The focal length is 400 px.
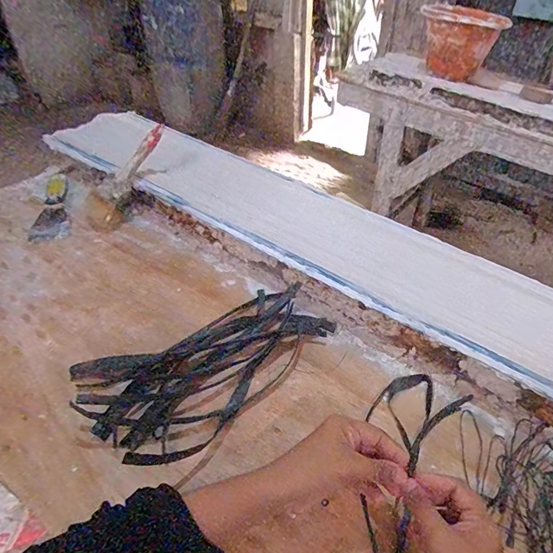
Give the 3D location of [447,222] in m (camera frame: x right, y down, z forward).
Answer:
(0.995, -0.306, 2.261)

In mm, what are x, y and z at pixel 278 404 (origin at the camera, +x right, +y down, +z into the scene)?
(4, 150, 463)

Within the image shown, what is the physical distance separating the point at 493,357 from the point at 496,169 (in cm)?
206.1

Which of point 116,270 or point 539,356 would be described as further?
point 116,270

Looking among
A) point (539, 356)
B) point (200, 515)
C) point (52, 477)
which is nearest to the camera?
point (200, 515)

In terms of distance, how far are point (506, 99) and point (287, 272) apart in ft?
3.208

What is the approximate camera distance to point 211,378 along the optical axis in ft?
1.589

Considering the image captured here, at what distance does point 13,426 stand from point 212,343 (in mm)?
221

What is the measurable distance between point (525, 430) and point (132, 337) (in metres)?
0.492

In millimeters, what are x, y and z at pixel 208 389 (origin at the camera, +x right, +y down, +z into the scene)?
(-77, 133, 474)

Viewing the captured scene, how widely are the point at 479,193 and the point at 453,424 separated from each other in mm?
2088

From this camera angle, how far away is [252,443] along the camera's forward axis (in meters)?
0.428

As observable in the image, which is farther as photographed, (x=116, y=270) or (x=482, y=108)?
(x=482, y=108)

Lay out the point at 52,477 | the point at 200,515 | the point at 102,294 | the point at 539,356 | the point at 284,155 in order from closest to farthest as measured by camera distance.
the point at 200,515, the point at 52,477, the point at 539,356, the point at 102,294, the point at 284,155

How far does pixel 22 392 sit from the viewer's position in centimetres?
47.8

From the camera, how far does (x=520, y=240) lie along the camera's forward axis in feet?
6.836

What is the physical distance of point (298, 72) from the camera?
258.9 cm

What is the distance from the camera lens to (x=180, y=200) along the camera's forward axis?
0.684 meters

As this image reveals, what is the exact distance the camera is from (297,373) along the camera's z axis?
49.2cm

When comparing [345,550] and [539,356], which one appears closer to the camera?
[345,550]

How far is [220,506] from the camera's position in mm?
323

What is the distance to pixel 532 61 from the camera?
1.823 m

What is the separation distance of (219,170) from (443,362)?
50.4 cm
